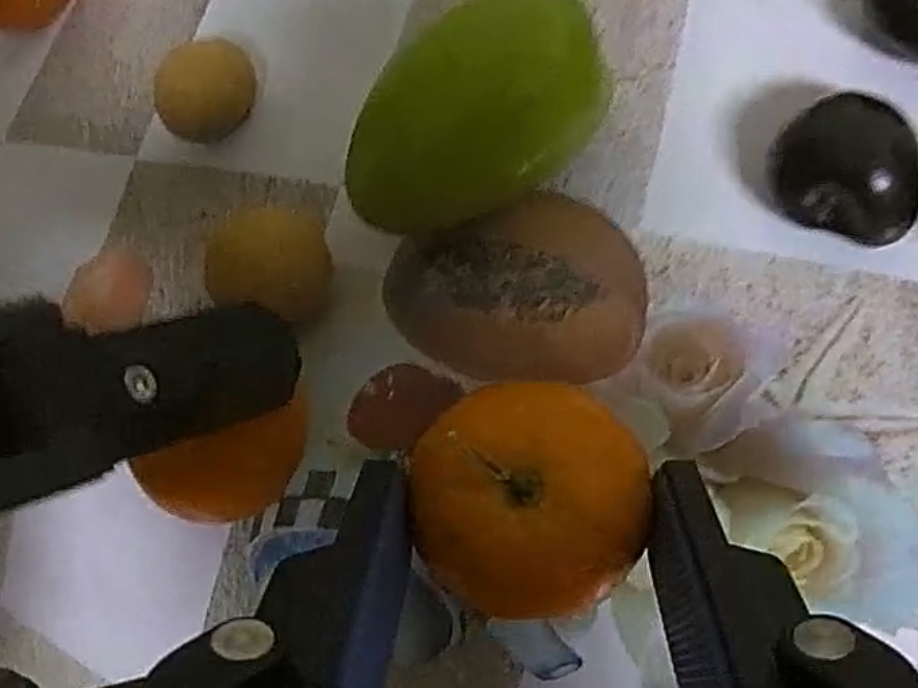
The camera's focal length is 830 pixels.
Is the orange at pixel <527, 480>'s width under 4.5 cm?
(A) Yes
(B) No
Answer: (A)
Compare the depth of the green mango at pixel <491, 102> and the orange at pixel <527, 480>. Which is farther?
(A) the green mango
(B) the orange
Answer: (A)
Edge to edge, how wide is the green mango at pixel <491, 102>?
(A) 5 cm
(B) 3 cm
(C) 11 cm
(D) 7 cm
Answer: (A)
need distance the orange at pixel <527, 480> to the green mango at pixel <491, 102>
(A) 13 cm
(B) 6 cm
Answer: (B)
